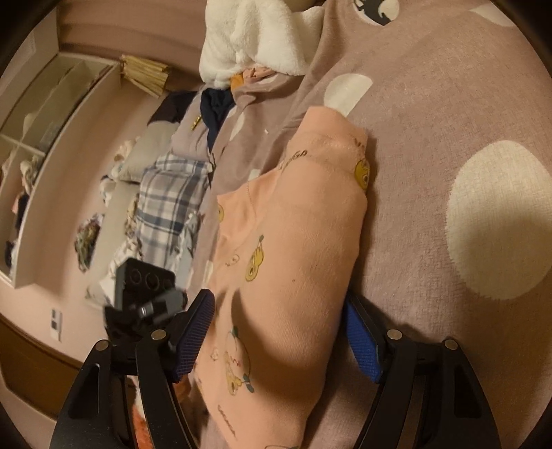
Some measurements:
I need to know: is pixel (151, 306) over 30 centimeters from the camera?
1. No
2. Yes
1.
